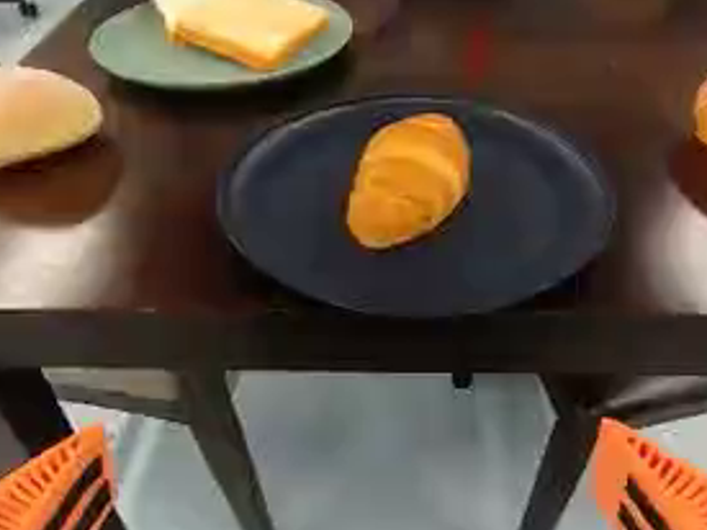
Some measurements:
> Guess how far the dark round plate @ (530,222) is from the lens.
Around 14.6 inches.
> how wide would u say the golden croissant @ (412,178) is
2.8 inches or so.
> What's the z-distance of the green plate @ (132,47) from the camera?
Depth: 21.4 inches.
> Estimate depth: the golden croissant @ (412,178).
Depth: 13.9 inches.
